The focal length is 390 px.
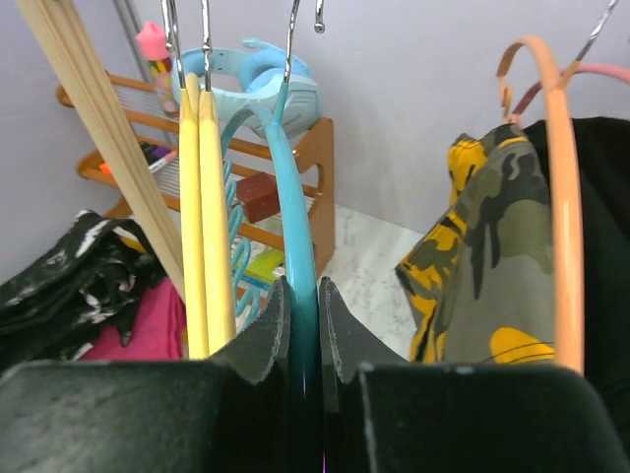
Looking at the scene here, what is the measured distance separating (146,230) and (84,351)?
1.192 feet

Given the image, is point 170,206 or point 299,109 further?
point 170,206

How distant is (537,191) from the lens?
0.288m

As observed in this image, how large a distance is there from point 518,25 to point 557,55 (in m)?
0.064

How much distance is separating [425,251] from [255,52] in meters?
0.393

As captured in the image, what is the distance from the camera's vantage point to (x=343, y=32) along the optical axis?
60.7 centimetres

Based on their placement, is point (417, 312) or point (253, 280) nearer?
point (417, 312)

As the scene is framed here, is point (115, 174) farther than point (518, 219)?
No

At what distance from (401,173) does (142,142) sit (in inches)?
20.90

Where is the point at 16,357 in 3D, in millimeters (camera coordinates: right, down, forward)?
(-374, 151, 479)

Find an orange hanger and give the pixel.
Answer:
[564,197]

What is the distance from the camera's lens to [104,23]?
771 millimetres

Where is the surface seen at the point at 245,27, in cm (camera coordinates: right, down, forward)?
(-12.1, -37.7, 68.6)

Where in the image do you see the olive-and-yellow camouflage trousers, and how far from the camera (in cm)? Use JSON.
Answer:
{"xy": [482, 256], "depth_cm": 29.9}

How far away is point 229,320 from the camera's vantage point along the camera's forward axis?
0.479 feet

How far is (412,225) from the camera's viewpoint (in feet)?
2.651

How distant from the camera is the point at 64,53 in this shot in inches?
7.43

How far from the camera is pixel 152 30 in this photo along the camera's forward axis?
20.66 inches

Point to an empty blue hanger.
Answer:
[290, 187]

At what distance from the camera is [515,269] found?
25.5 centimetres
